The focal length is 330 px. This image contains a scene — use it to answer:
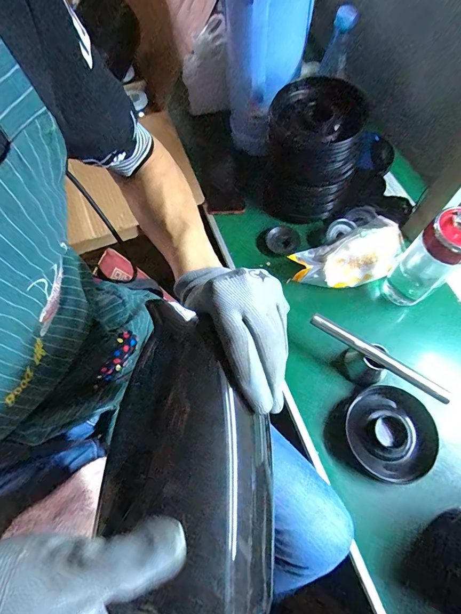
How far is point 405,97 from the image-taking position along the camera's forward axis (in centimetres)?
38.7

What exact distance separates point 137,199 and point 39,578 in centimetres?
33.0

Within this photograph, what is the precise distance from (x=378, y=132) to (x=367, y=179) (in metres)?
0.095

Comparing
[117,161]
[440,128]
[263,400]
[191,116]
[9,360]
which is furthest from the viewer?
[191,116]

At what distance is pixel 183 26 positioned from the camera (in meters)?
0.627

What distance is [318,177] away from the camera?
1.866 feet

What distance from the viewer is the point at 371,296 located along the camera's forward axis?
1.897ft

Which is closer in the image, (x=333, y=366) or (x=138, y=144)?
(x=138, y=144)

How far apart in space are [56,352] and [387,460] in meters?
0.445

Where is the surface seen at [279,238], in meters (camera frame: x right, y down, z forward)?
(0.088, -0.123, 0.591)

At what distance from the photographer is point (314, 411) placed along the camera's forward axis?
0.499 m

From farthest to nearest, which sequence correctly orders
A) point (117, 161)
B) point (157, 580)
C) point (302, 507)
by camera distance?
1. point (302, 507)
2. point (117, 161)
3. point (157, 580)

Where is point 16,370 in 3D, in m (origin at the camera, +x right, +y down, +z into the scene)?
(-0.189, 0.056, 0.293)

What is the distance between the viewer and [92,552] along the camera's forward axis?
0.577 ft

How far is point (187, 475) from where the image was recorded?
0.240 metres

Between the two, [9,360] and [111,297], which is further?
[111,297]

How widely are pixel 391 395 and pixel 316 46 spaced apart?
1.915 ft

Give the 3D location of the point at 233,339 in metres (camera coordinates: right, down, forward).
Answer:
(0.002, 0.023, 0.232)

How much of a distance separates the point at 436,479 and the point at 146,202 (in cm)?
51.5

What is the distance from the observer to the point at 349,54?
0.452 m

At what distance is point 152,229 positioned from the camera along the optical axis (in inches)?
14.21

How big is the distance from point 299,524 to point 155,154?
1.443 ft

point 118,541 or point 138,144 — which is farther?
point 138,144
